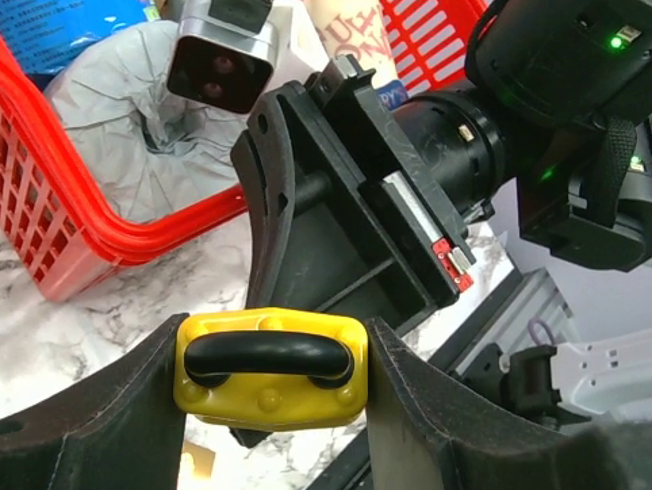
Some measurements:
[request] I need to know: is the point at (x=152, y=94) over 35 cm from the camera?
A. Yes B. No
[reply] B
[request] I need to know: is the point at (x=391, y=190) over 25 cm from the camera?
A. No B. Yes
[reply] A
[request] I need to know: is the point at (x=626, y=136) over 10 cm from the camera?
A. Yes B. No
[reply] A
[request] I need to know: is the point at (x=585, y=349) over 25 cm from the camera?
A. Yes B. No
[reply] A
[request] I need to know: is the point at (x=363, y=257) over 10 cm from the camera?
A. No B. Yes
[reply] B
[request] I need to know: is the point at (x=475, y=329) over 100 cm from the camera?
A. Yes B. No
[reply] B
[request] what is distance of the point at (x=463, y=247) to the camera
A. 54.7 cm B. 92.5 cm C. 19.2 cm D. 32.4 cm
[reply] C
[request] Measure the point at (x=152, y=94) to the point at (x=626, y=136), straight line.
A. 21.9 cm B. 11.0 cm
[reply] A
